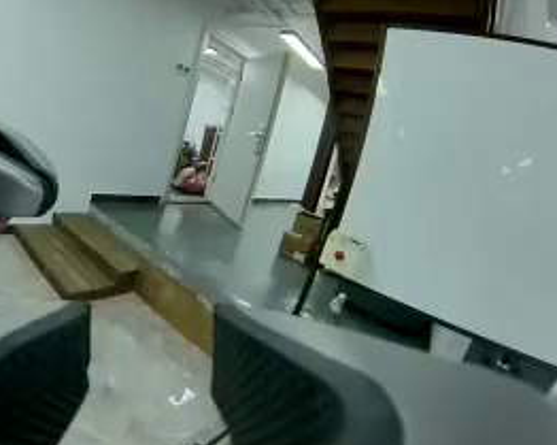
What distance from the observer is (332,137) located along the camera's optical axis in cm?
341.1

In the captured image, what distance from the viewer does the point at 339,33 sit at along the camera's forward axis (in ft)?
7.889

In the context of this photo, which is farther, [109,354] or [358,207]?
[109,354]

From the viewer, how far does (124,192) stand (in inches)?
109.23

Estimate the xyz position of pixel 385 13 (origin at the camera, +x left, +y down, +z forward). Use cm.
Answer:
(-87.9, -141.9, 211.3)

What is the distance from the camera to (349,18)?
91.53 inches

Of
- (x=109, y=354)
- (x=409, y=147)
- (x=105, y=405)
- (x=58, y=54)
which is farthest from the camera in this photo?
(x=58, y=54)

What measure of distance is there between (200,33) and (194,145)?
200.6cm

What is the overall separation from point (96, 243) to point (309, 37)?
11.455ft

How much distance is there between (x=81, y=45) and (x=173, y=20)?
1.042m

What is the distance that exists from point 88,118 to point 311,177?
92.62 inches

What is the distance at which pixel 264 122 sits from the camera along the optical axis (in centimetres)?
336.9

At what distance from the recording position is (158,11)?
91.34 inches

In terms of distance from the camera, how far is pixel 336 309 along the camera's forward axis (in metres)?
2.001

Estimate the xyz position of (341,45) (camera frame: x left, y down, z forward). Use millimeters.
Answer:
(-608, -1425, 2549)

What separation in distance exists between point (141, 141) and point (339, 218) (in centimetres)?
224.5

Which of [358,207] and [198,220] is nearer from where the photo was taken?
[358,207]

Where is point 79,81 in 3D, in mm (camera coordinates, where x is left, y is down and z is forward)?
(1458, -1044, 1931)

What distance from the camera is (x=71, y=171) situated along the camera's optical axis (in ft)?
7.129

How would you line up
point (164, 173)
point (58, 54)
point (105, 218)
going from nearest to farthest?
point (58, 54), point (105, 218), point (164, 173)

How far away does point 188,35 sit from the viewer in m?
2.743

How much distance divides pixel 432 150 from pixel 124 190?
257.6 centimetres
